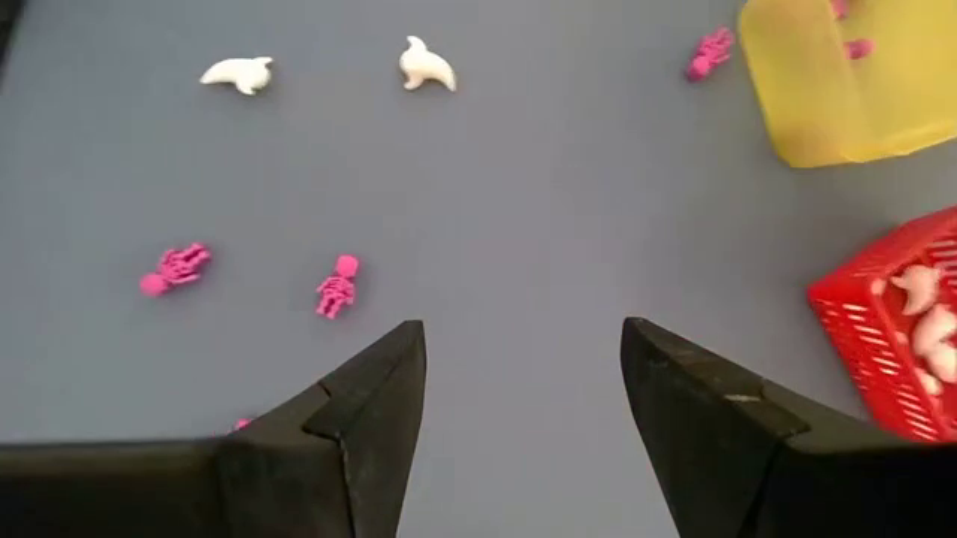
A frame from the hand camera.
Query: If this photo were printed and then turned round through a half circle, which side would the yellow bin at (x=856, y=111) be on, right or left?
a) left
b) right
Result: a) left
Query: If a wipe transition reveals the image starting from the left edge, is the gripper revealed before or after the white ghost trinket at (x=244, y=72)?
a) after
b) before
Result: a) after
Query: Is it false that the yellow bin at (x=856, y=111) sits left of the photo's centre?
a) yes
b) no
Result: a) yes
